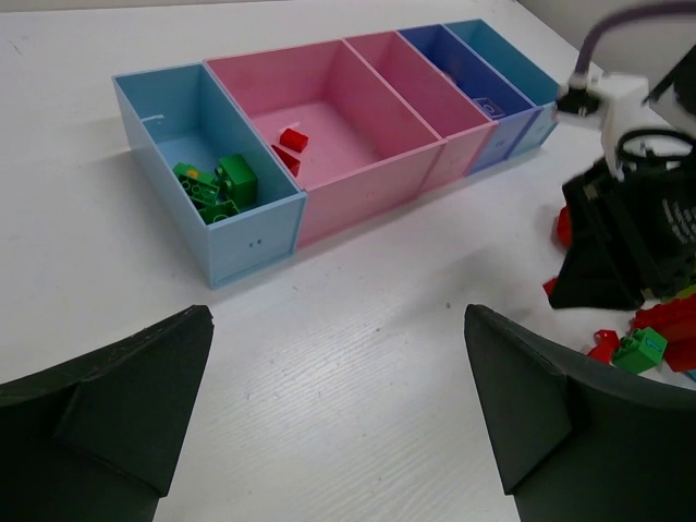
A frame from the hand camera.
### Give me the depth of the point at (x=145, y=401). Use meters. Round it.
0.10

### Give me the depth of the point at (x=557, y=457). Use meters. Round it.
0.08

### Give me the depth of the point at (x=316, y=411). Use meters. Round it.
0.29

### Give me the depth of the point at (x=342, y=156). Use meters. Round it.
0.44

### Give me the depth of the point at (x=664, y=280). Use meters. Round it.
0.26

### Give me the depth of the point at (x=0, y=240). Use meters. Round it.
0.31

